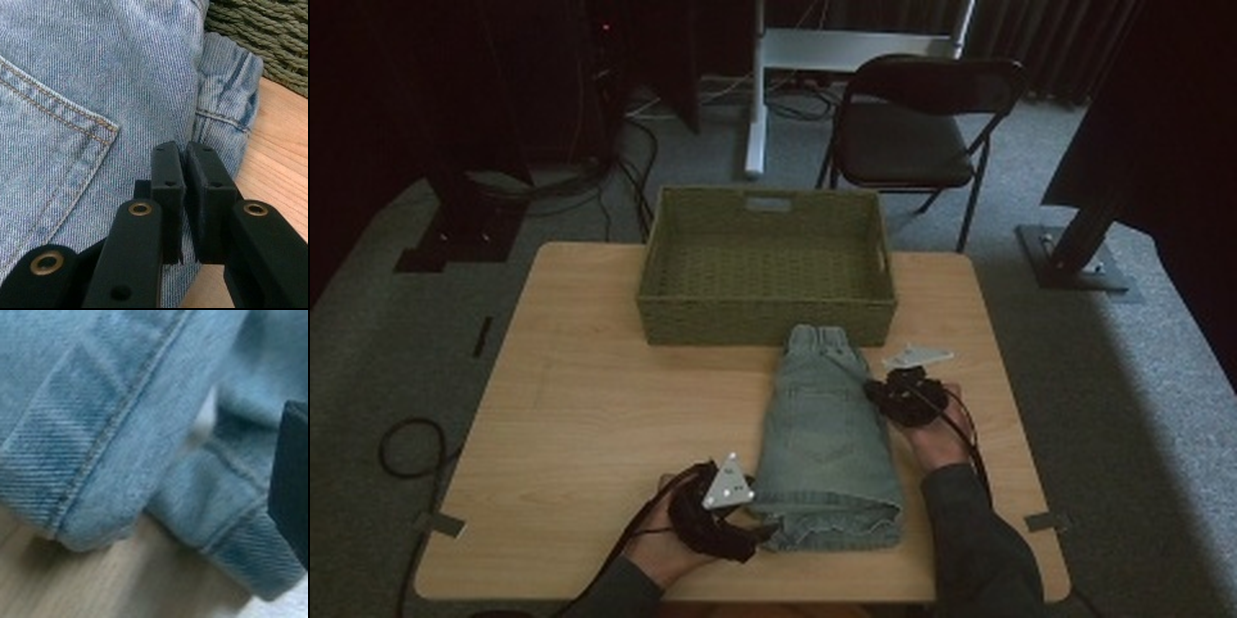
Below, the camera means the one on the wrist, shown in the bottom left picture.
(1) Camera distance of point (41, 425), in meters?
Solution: 0.093 m.
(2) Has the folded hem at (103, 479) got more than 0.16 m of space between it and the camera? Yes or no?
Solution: No.
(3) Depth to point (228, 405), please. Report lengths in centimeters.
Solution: 13.0 cm.
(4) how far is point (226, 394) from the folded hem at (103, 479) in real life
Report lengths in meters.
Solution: 0.049 m.
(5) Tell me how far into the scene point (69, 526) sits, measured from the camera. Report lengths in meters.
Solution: 0.096 m.
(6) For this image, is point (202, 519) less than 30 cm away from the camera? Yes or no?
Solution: Yes.
